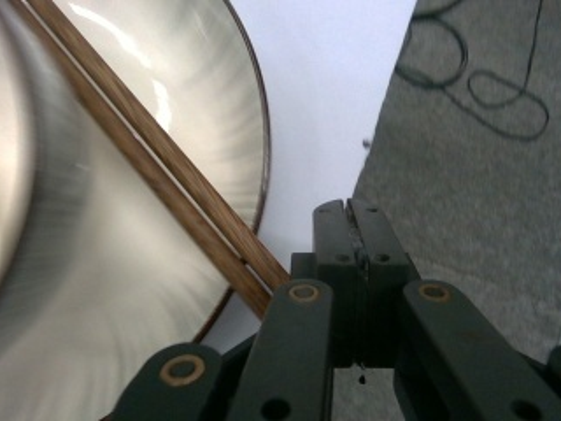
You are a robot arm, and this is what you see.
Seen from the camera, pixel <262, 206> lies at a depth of 10.2 centimeters.
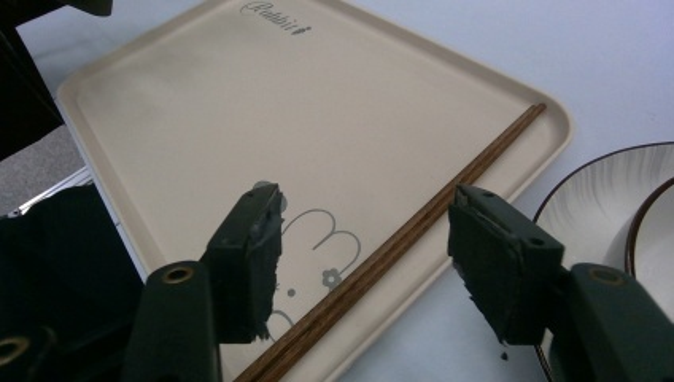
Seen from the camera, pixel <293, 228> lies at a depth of 21.8 centimeters.
